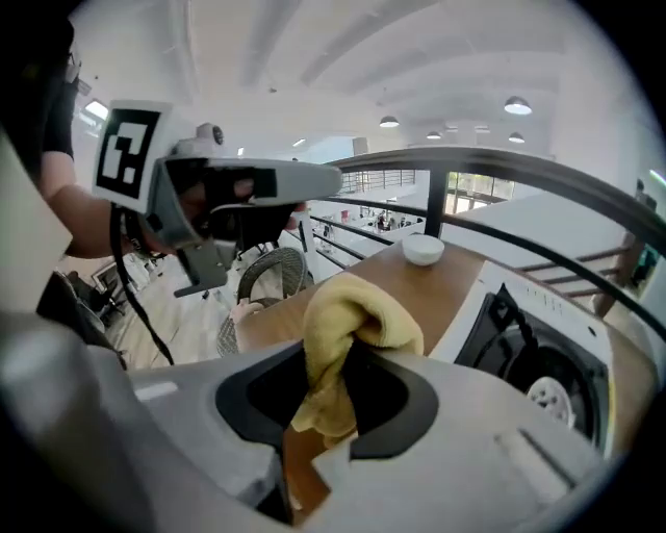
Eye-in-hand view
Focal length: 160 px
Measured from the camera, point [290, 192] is 4.1 inches away.
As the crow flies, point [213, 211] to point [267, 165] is 2.0 inches.
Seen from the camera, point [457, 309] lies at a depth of 9.0 inches.
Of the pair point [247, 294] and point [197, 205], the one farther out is point [247, 294].
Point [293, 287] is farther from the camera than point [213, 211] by 24.5 inches.
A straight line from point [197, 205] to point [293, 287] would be 25.7 inches long.
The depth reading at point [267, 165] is 3.5 inches.
